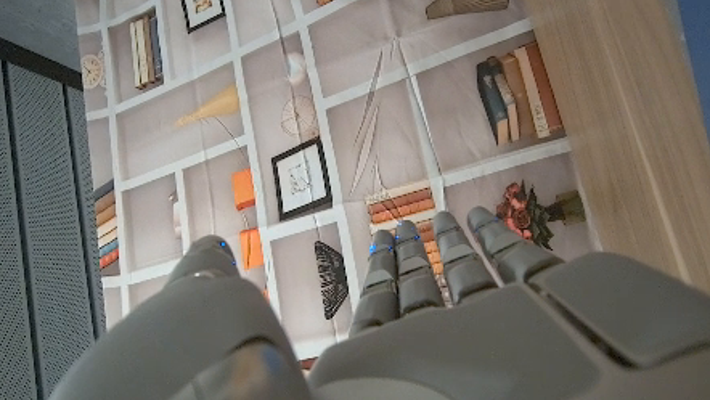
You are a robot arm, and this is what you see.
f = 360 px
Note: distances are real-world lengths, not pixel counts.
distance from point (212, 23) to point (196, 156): 24.6 cm
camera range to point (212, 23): 72.5 cm
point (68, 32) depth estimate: 142.2 cm
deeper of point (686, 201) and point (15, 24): point (15, 24)
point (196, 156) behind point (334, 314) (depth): 13.6 cm
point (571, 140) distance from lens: 47.5 cm
